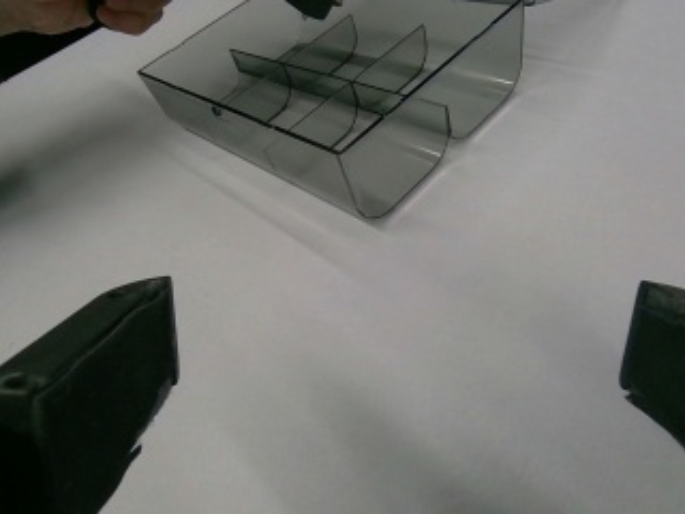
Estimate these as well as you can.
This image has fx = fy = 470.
The box at (347, 97) is at a depth of 250mm.
Taking the spot at pixel (638, 476) as the reference, the spot at pixel (1, 101) is farther away by 334mm.
The distance between the lens and the spot at pixel (198, 414) is 171mm.
